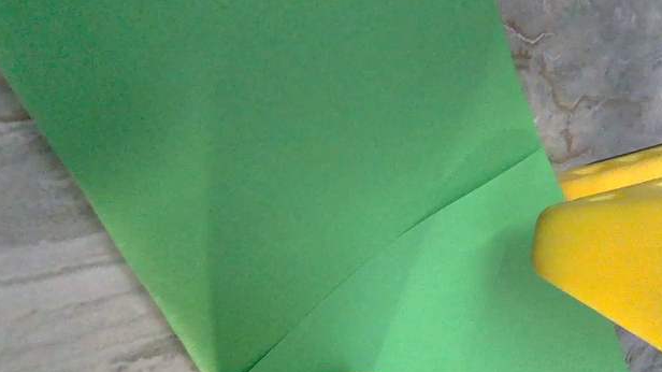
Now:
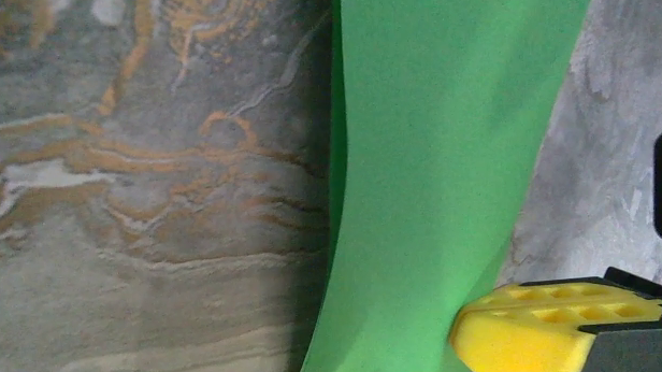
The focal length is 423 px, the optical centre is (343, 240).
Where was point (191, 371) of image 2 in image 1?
[65, 277]
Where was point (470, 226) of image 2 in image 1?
[454, 51]
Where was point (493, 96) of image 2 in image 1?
out of view
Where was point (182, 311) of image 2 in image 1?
[9, 196]
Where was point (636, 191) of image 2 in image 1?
out of view
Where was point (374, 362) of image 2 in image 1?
[370, 253]
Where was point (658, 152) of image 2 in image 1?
out of view
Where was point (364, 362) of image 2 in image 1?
[353, 254]
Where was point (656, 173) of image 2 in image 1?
out of view
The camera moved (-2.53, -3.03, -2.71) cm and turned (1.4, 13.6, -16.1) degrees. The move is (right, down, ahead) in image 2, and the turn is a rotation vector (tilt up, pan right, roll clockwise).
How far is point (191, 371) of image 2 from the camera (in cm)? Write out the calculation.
In image 1: (65, 277)
Lens distortion: small
Without the rotation = (65, 277) rotated by (-1.4, -13.6, 16.1) degrees = (-109, 184)
Parallax in x = -109 - 191 = -300 px
Pixels from centre = -109 - 343 = -452 px
Depth = (focal length · move right - pixels from centre · move ahead) / parallax = (423 · (-2.53) - (-452) · (-2.71)) / (-300) = (-1070.19 - 1224.92) / (-300) = -2295.11 / (-300) = 7.7 cm
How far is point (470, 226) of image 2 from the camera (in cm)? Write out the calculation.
In image 1: (454, 51)
Lens distortion: small
Without the rotation = (454, 51) rotated by (-1.4, -13.6, 16.1) degrees = (395, 94)
Parallax in y = 94 - 226 = -132 px
Pixels from centre = 94 - 240 = -146 px
Depth = (focal length · move down - pixels from centre · move ahead) / parallax = (423 · (-3.03) - (-146) · (-2.71)) / (-132) = (-1281.69 - 395.66) / (-132) = -1677.35 / (-132) = 12.7 cm
